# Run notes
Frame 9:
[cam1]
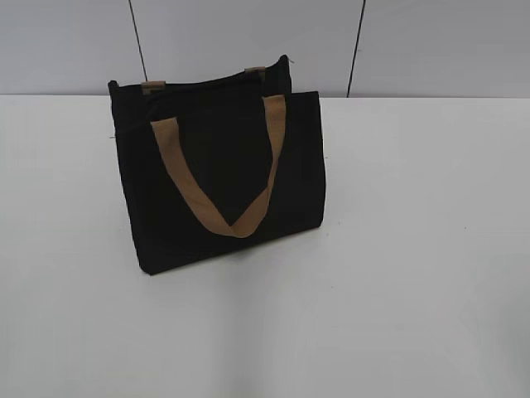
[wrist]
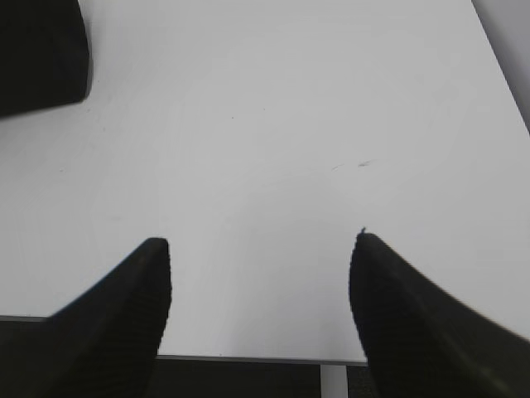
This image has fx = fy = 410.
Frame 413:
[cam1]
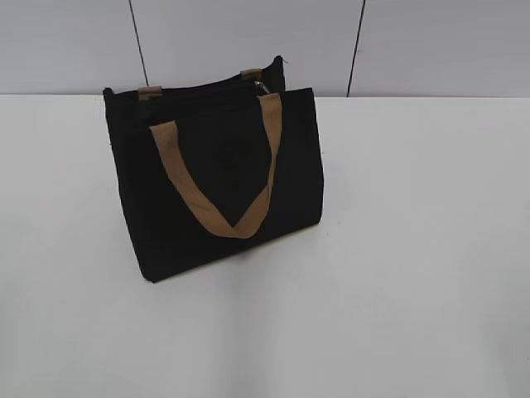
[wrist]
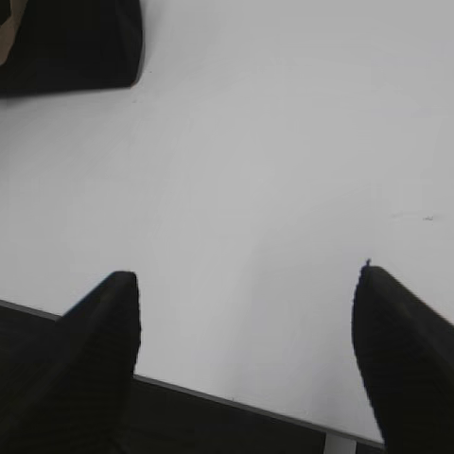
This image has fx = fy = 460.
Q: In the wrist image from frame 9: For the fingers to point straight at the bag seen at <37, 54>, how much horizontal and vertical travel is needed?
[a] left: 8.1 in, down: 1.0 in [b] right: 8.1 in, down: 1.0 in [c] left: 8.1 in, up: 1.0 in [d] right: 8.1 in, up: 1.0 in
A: [c]
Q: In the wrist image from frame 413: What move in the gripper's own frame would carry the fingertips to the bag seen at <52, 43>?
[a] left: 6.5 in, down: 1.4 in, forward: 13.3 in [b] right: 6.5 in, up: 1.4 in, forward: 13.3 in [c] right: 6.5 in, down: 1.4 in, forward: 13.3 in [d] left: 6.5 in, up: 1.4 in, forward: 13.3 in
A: [d]
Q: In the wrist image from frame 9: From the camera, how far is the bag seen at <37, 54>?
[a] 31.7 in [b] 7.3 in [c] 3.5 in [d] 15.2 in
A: [d]
